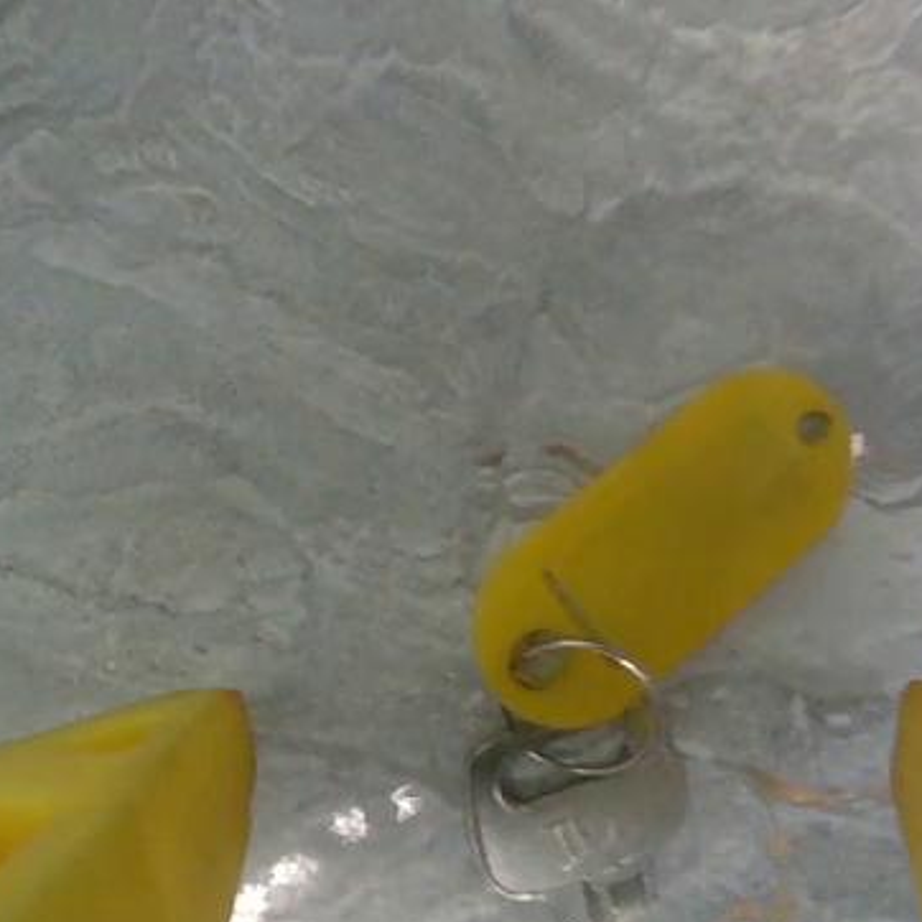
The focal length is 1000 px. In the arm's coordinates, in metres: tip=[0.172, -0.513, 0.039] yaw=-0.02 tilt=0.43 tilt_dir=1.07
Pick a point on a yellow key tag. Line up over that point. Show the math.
Yellow key tag: at (671, 543)
Where the gripper would land: (542, 686)
Offset right in the picture ≈ 0.014 m
Offset up in the picture ≈ 0.014 m
Picture right, in the arm's axes = (cos(yaw), sin(yaw)) = (cos(-0.02), sin(-0.02)) = (1.000, -0.020)
Picture up, in the arm's axes = (-sin(yaw), cos(yaw)) = (0.020, 1.000)
Move = offset right · picture right + offset up · picture up = 0.014 · (1.000, -0.020) + 0.014 · (0.020, 1.000) = (0.014, 0.014) m
Goal = tip + move = (0.172, -0.513) + (0.014, 0.014) = (0.186, -0.499) m
Length of the move = √(0.014² + 0.014²) = 0.01980 m
Lined up before the move (within 0.02 m)? 0.01980 < 0.02, so yes
